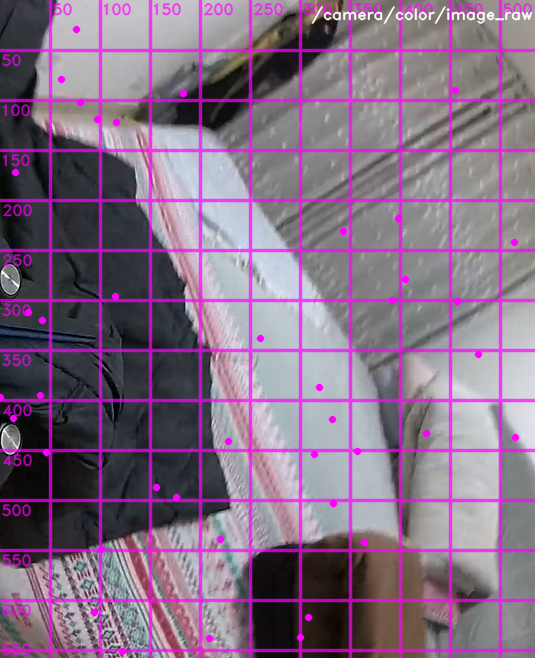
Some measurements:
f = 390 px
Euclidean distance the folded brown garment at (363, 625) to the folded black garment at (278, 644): 0.11 m.
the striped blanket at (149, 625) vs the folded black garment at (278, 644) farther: The folded black garment.
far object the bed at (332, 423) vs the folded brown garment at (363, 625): The bed.
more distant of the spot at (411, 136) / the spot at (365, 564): The spot at (411, 136).
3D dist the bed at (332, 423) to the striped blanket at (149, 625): 0.85 m.
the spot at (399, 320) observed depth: 2.86 m.
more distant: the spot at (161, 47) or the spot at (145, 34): The spot at (161, 47).
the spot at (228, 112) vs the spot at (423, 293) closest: The spot at (228, 112).
